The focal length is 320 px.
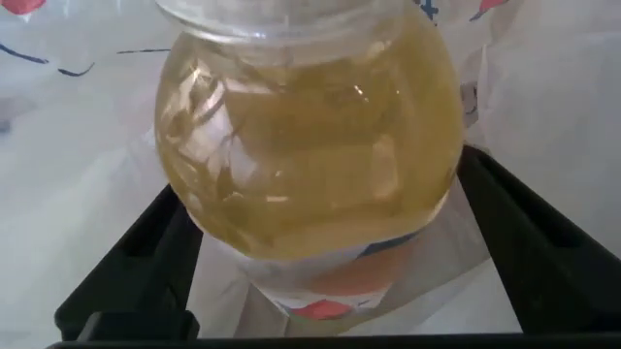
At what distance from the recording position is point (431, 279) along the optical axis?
0.514ft

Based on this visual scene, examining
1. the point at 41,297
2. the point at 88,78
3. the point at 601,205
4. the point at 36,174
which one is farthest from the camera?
the point at 88,78

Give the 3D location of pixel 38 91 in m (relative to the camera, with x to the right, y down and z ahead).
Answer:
(-0.236, -0.071, 0.271)

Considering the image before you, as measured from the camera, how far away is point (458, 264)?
0.521 ft

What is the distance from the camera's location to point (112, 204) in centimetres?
20.3

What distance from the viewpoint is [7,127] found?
0.249 m

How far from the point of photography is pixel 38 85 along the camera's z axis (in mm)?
276

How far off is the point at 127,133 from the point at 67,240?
0.284 feet

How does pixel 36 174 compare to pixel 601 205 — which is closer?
pixel 601 205

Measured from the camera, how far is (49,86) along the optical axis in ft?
0.901

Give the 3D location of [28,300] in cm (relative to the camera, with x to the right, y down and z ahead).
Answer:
(-15.4, 7.0, 17.1)

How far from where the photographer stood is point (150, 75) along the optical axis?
0.896ft

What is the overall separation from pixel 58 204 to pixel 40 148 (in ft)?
0.197

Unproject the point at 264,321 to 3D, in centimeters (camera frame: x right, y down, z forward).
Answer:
(-2.3, 7.4, 15.7)

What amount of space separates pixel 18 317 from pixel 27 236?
0.051 meters

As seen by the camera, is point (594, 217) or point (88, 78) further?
point (88, 78)

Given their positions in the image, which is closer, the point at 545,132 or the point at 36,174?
the point at 545,132

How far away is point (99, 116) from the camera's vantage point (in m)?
0.250

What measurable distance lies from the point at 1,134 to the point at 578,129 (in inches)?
14.75

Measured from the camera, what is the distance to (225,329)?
0.149 metres

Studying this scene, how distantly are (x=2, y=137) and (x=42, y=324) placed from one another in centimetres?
16.7

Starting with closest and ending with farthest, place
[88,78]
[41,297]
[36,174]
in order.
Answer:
[41,297], [36,174], [88,78]
